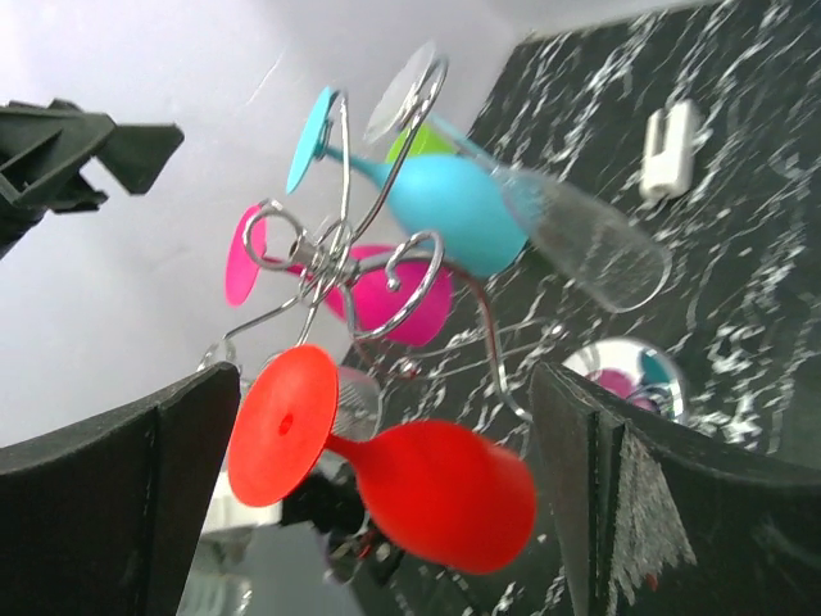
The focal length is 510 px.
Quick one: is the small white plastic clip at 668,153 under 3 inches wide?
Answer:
Yes
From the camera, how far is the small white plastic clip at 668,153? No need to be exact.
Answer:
Roughly 20 inches
